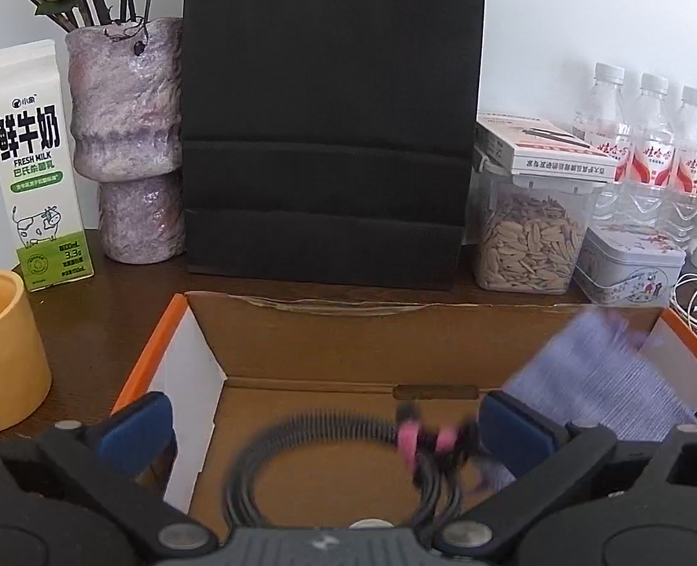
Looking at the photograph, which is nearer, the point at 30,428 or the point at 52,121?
the point at 30,428

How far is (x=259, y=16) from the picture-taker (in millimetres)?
347

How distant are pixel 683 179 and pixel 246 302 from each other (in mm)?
484

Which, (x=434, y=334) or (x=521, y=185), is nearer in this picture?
(x=434, y=334)

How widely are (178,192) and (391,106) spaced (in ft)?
0.74

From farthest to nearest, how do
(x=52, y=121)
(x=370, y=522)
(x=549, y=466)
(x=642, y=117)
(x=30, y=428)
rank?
1. (x=642, y=117)
2. (x=52, y=121)
3. (x=30, y=428)
4. (x=370, y=522)
5. (x=549, y=466)

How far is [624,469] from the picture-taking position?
7.9 cm

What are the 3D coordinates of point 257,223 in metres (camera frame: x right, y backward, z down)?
(-0.081, -0.425, -0.054)

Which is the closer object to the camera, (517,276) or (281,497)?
(281,497)

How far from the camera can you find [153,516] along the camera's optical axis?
6.1 centimetres

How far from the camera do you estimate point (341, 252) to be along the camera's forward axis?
0.43m

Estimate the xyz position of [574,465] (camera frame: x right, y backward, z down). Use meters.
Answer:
(0.041, -0.076, 0.033)

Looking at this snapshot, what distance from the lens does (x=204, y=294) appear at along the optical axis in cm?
27.5

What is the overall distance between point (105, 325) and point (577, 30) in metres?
0.54

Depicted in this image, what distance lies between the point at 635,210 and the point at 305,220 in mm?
358

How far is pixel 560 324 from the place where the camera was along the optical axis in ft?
0.95

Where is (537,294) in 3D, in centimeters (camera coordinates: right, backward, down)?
(18.2, -44.0, 1.2)

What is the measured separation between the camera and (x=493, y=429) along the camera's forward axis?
12.4 cm

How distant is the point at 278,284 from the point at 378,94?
0.633 feet

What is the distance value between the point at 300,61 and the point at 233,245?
17.7 cm

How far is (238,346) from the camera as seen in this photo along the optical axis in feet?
0.96

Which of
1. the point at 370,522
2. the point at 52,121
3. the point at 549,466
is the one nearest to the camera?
the point at 549,466

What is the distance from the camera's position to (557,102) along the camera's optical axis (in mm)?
459
